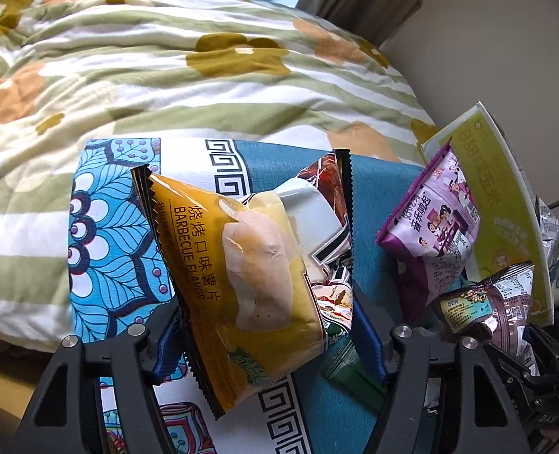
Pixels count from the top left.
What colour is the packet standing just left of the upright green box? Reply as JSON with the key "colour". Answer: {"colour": "purple"}
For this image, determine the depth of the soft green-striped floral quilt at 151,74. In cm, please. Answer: 38.6
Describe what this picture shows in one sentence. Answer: A puffy barbecue-flavour snack bag sits between black gripper fingers above a blue and white patterned cloth, with other packets and a box to the right and a floral striped quilt behind.
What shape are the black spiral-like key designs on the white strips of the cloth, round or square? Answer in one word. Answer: Square
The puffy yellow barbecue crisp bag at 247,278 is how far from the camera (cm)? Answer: 8.0
